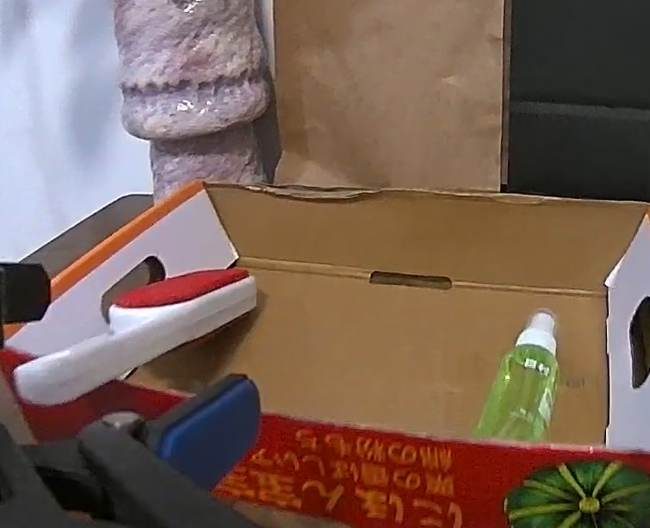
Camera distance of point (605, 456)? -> It's about 18.7 cm away.
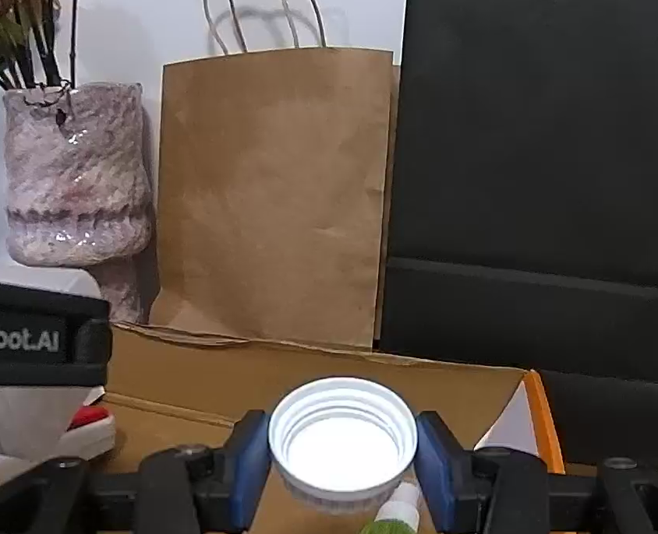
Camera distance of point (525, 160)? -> It's about 33.0 cm away.
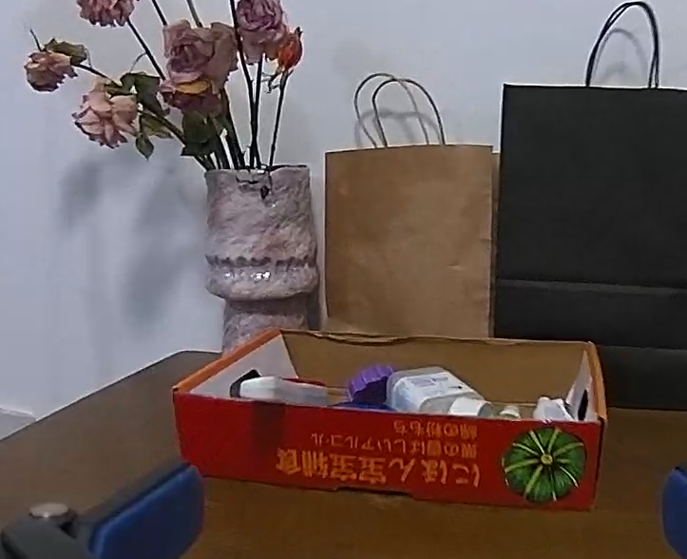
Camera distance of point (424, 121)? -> It's about 81.0 cm away.
